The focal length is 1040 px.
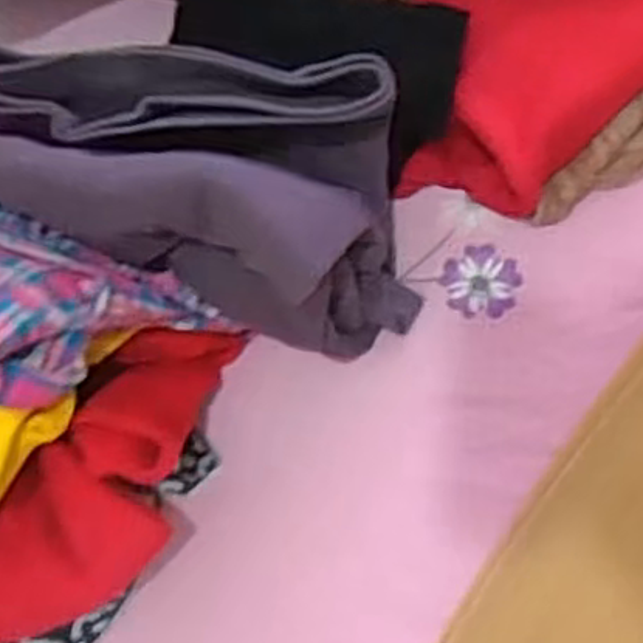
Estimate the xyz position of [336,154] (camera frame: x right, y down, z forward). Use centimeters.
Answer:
(1.0, -8.9, 56.1)

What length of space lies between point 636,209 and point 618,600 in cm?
23.3

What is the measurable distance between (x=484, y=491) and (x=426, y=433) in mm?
47

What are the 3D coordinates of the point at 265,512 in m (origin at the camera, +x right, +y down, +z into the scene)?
(-0.029, 0.107, 0.586)

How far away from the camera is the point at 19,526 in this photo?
538 millimetres

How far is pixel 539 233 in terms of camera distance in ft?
2.013

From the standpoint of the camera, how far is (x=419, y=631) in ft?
1.849

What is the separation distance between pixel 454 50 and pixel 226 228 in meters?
0.179

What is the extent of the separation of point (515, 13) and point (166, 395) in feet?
0.952

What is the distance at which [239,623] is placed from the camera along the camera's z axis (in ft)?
1.888

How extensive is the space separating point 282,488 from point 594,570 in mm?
180

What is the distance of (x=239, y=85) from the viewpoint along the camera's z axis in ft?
1.796

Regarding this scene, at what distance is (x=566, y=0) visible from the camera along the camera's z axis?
59.3 cm

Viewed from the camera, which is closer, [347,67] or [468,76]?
[347,67]

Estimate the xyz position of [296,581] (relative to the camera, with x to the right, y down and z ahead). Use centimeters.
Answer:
(-1.2, 14.4, 57.7)

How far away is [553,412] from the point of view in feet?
1.923

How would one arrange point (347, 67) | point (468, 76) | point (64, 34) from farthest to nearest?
point (64, 34) → point (468, 76) → point (347, 67)

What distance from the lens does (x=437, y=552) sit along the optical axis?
57.0 cm

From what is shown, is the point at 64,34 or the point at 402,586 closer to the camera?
the point at 402,586

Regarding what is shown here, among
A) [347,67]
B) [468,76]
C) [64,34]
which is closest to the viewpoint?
[347,67]

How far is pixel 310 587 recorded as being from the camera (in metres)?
0.576

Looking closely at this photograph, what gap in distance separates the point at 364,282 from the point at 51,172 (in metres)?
0.175
